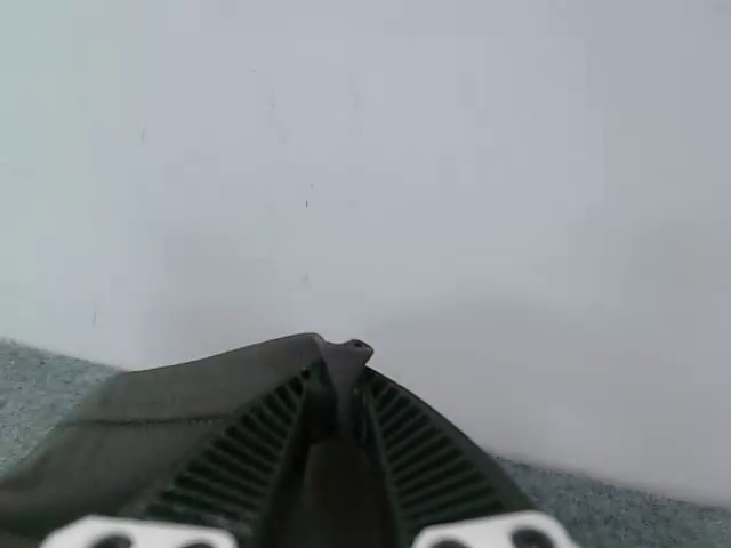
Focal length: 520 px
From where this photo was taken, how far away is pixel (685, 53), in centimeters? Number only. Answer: 23.1
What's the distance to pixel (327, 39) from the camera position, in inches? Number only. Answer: 10.7
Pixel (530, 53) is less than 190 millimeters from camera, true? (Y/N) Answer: N
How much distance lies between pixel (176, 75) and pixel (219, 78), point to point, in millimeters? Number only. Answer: 29
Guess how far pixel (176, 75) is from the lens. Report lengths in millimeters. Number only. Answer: 309
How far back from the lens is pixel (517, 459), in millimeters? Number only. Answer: 357
